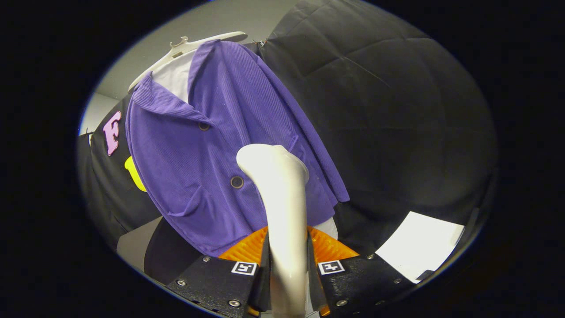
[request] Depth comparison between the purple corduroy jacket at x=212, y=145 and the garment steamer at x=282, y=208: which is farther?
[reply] The purple corduroy jacket.
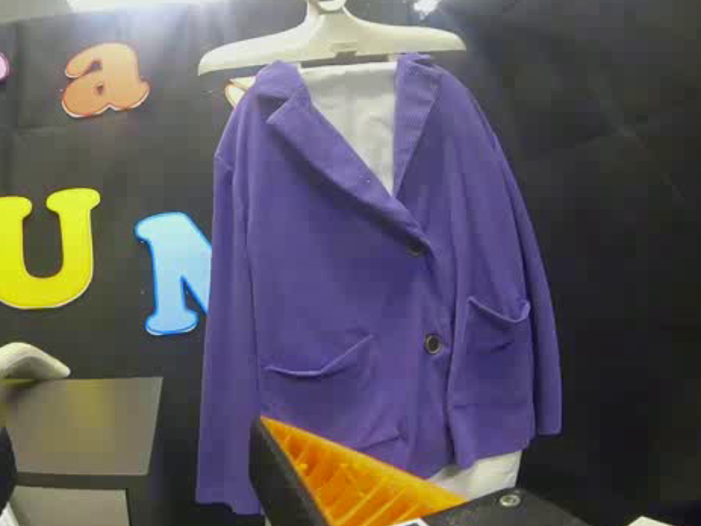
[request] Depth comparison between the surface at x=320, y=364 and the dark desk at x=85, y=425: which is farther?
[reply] The surface at x=320, y=364.
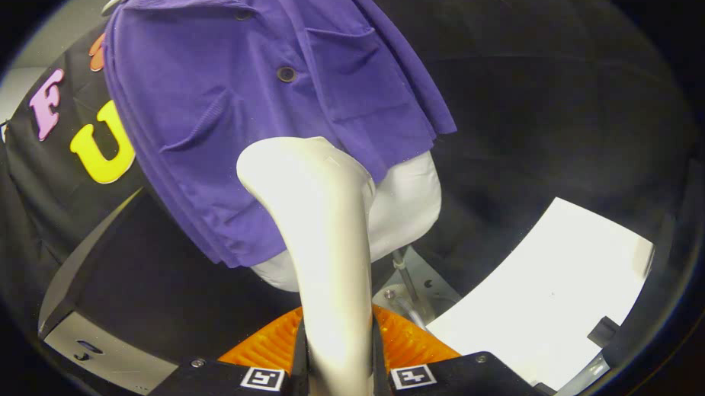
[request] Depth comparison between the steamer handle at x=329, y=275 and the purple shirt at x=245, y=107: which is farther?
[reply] The purple shirt.
